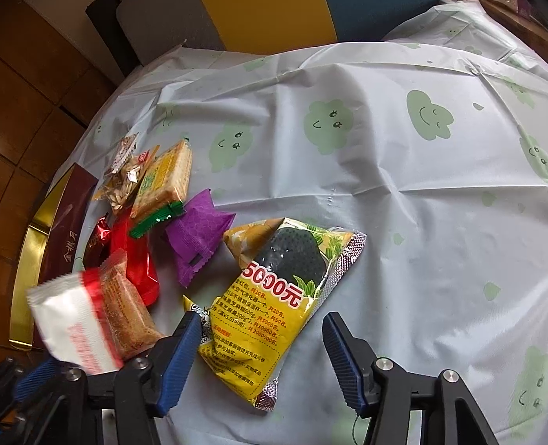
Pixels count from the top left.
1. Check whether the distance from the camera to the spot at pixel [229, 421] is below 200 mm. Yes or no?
yes
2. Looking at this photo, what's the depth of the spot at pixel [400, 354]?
102 mm
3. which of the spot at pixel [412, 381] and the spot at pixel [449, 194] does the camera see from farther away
the spot at pixel [449, 194]
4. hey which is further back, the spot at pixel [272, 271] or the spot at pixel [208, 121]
the spot at pixel [208, 121]
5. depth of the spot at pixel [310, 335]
125 mm
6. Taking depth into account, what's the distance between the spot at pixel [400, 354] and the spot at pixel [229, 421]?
110 mm
